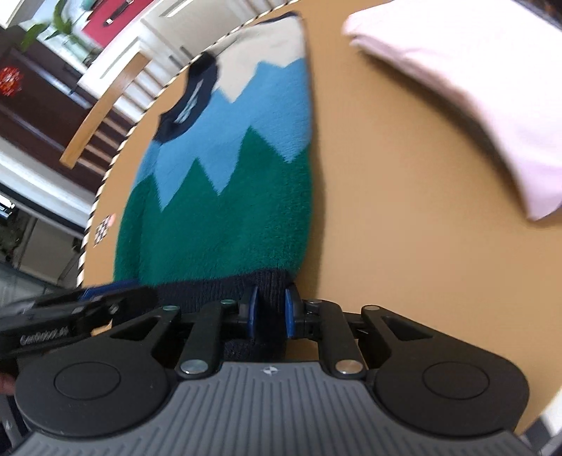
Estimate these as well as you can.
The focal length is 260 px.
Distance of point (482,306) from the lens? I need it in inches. 4.5
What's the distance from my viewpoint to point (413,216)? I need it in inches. 6.3
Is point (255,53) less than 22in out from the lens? Yep
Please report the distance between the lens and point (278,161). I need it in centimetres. 21.1
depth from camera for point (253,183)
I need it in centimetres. 21.8
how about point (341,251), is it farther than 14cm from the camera Yep
